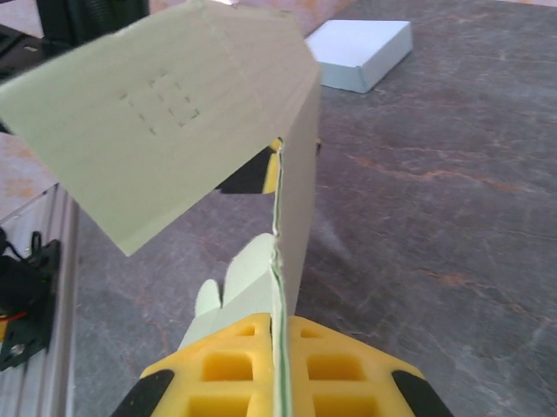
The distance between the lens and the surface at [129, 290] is 408 mm.
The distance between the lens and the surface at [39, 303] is 448 mm.
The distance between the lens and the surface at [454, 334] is 238 mm.
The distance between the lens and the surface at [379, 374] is 62 mm.
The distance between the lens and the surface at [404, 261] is 288 mm.
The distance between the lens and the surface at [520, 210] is 274 mm.
